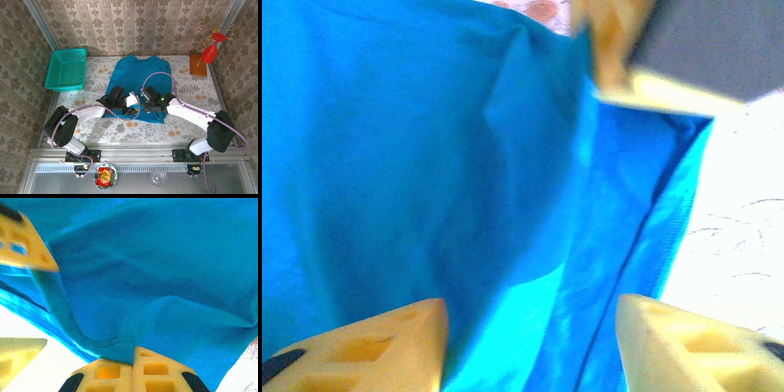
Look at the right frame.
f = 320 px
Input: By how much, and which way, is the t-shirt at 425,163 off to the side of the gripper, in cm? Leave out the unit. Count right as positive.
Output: -7.0
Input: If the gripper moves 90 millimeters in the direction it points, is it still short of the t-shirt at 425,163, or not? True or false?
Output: True
